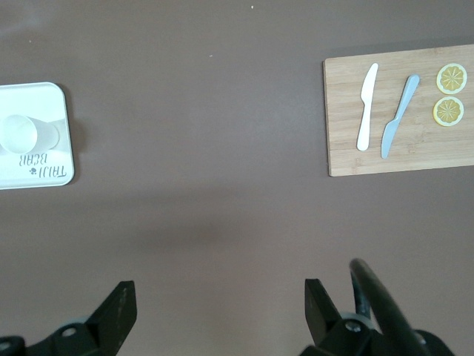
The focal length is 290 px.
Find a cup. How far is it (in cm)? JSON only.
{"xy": [26, 133], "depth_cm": 57.9}
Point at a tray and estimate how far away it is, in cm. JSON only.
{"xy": [52, 174], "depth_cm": 62.6}
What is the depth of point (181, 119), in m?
0.61
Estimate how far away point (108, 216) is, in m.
0.64
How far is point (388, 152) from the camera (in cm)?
58.8
